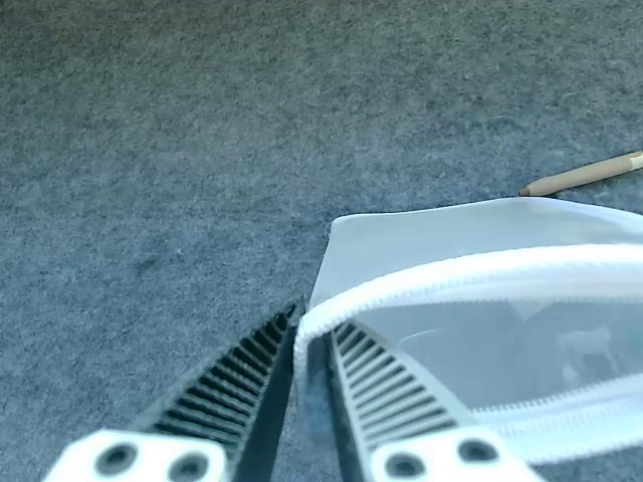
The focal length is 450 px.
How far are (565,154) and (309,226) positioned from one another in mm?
174

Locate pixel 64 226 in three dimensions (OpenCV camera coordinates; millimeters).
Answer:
(-188, -8, 338)

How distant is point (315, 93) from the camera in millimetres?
348

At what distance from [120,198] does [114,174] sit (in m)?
0.02

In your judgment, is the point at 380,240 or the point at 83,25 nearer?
the point at 380,240

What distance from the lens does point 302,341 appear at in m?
0.11

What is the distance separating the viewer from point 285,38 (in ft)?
1.22

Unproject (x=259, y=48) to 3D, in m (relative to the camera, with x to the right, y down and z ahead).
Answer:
(-0.049, -0.154, 0.373)

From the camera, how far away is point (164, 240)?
319 mm

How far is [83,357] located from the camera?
0.30 metres

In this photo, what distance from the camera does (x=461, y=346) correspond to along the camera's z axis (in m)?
0.23

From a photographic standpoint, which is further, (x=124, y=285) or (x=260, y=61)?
(x=260, y=61)

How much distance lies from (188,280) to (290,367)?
20.6 cm

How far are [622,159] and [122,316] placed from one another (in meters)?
0.34

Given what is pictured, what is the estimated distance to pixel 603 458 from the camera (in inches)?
9.31

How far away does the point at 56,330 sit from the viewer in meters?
0.31

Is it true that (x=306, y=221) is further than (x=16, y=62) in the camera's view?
No
